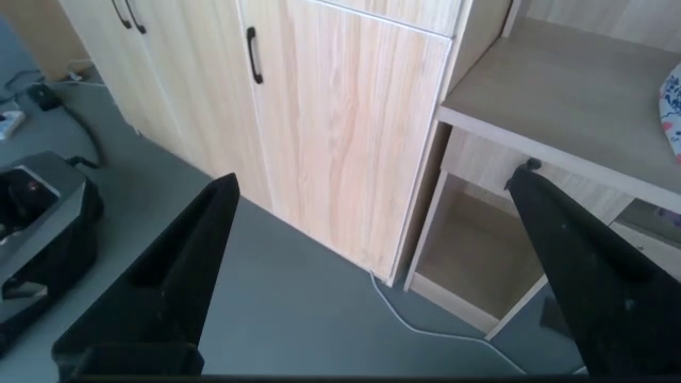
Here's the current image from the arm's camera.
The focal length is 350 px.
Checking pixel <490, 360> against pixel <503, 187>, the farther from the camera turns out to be pixel <490, 360>.
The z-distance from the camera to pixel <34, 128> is 140 centimetres.
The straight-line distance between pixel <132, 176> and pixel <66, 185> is 28 centimetres.
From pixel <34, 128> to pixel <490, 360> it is 185 centimetres.
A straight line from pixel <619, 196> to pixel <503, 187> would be 16 centimetres long.
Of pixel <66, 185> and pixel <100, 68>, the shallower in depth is pixel <66, 185>.
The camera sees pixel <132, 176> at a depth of 127 centimetres.
